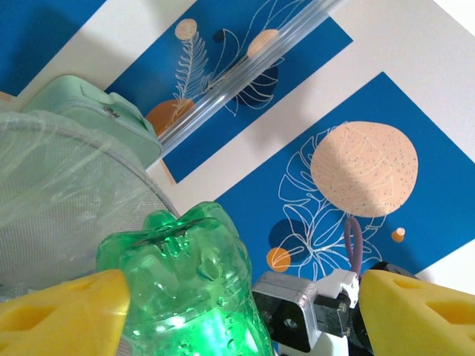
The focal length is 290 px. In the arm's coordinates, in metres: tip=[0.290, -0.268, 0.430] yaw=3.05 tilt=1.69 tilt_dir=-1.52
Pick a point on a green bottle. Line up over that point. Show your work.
Green bottle: pixel (185, 266)
Spot straight below the gripper: (195, 320)
Error right in the picture ≈ -0.014 m
Error up in the picture ≈ 0.008 m
Picture right, in the arm's axes = (cos(yaw), sin(yaw)) = (cos(3.05), sin(3.05)) = (-0.996, 0.091)
Picture up, in the arm's axes = (-sin(yaw), cos(yaw)) = (-0.091, -0.996)
Move = error right · picture right + error up · picture up = -0.014 · (-0.996, 0.091) + 0.008 · (-0.091, -0.996) = (0.013, -0.009) m
Goal = tip + move = (0.290, -0.268) + (0.013, -0.009) = (0.303, -0.277) m
Length of the move = √(0.013² + (-0.009)²) = 0.016 m
Lined up before the move (within 0.02 m)? 0.016 < 0.02, so yes
